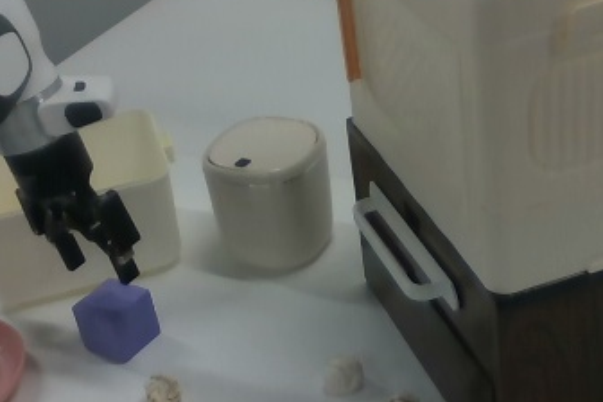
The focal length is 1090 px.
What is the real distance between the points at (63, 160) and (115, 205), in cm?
6.5
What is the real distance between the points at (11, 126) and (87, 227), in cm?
12.9
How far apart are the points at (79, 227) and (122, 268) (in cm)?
6.0
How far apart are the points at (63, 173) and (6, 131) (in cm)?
6.8
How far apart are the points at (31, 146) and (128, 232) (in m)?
0.127
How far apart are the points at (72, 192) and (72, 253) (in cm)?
12.2
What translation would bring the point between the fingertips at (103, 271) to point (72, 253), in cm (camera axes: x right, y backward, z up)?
-3.6, -2.1, 1.8
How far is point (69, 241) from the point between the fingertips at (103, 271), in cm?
5.3
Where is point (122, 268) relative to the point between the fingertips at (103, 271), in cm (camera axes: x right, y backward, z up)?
2.9, 4.8, 0.5
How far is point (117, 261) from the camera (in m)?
1.089
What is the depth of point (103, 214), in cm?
104.4
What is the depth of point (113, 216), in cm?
105.8
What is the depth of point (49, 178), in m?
1.040
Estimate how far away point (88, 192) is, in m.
1.067
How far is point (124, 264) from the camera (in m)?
1.087
